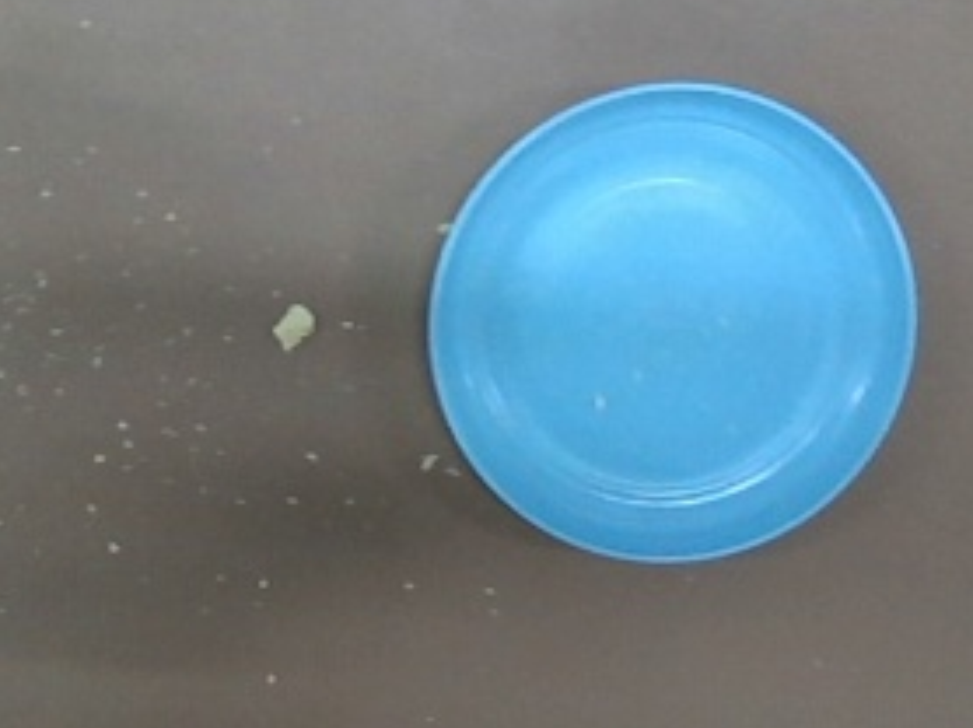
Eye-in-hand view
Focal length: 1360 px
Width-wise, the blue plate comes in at 19.9 cm.
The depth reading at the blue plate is 57.1 cm.
